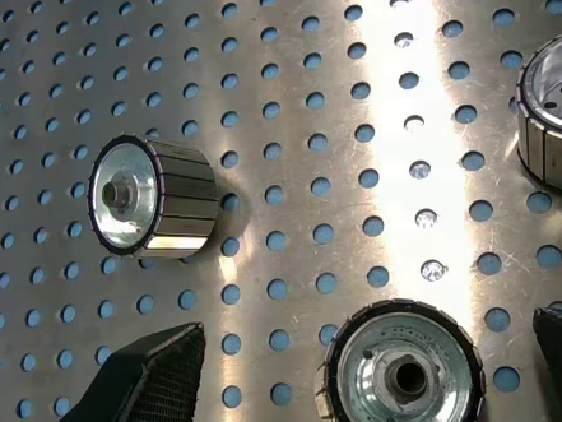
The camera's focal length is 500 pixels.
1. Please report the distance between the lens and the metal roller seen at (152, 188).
About 6 inches.
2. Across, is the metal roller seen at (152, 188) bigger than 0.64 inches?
yes
